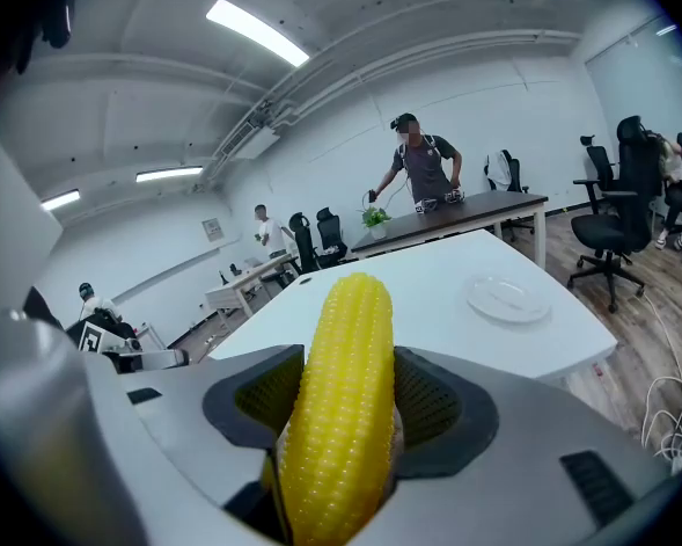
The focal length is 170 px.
### Which is nearer to the camera, would you say: the spot at pixel x=277, y=188 or the spot at pixel x=239, y=115? Tell me briefly.
Closer: the spot at pixel x=239, y=115

### What's the distance to the corn cob from the camera position? Tell me briefly.
That's 3.5 inches.

### Is the distance from the camera to the spot at pixel x=479, y=307 smaller than the distance from the camera to the spot at pixel x=420, y=173?
Yes

